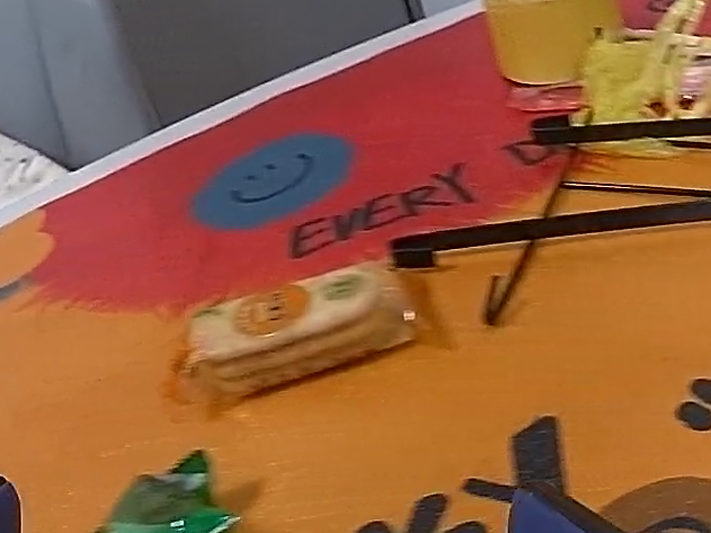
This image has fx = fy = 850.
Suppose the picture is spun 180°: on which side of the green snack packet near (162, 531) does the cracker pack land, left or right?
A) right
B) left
B
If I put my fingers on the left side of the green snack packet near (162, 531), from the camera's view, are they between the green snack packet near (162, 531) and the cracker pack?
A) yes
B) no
B
